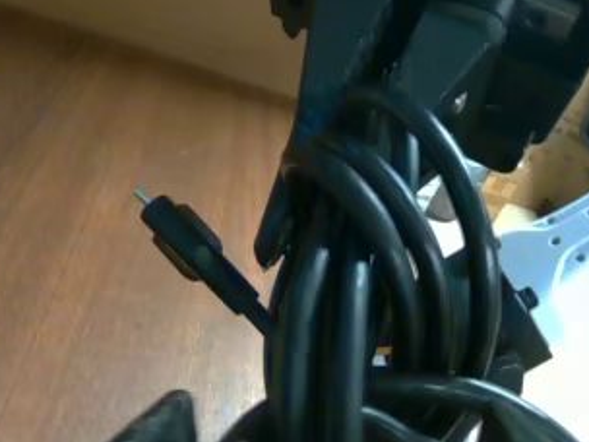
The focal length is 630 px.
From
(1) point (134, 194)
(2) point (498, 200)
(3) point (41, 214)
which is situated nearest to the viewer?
(3) point (41, 214)

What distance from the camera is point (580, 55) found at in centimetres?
17.1

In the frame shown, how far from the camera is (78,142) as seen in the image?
0.644 meters

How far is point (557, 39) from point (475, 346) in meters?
0.097

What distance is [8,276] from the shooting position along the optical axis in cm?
48.4

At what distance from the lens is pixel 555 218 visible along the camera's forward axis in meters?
0.388

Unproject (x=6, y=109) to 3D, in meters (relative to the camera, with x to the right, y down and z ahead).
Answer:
(-0.285, -0.111, 0.648)

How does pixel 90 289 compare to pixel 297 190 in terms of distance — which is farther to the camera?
pixel 90 289

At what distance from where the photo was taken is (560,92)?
0.182 metres

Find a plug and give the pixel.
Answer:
(177, 231)

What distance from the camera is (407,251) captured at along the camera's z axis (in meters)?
0.115

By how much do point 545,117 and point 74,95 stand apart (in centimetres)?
61.9

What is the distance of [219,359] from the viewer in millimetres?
487

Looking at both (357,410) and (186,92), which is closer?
(357,410)

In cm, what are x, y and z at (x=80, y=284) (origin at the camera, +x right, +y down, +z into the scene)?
(-16.4, 4.8, 50.1)

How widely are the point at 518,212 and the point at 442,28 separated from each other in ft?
9.085

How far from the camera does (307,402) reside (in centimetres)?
10.3
